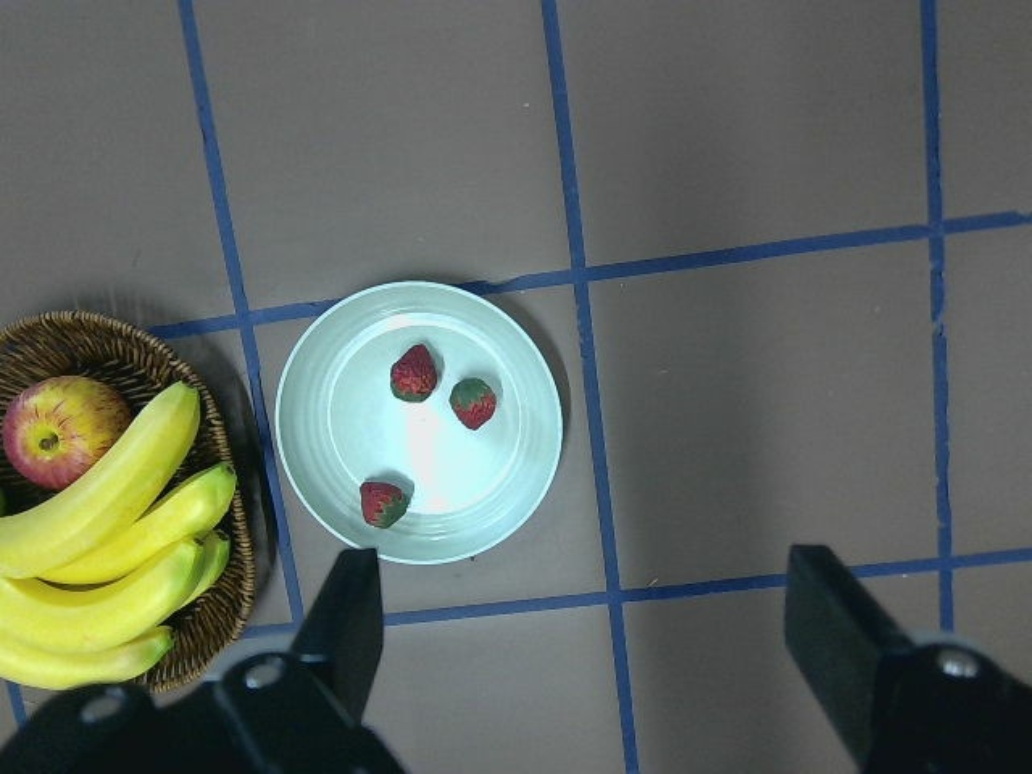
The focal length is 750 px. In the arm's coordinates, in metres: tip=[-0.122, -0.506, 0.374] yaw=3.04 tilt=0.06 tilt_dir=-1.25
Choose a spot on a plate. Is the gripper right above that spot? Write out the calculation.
Plate: pixel (345, 434)
Where the gripper would land: (571, 359)
Error right in the image ≈ -0.161 m
Error up in the image ≈ -0.054 m
Image right, in the arm's axes = (cos(yaw), sin(yaw)) = (cos(3.04), sin(3.04)) = (-0.995, 0.101)
Image up, in the arm's axes = (-sin(yaw), cos(yaw)) = (-0.101, -0.995)
Move = error right · image right + error up · image up = -0.161 · (-0.995, 0.101) + (-0.054) · (-0.101, -0.995) = (0.166, 0.037) m
Goal = tip + move = (-0.122, -0.506) + (0.166, 0.037) = (0.044, -0.469) m
Distance to move = √(0.166² + 0.037²) = 0.170 m
Lined up (within 0.02 m)? 0.170 ≥ 0.02, so no
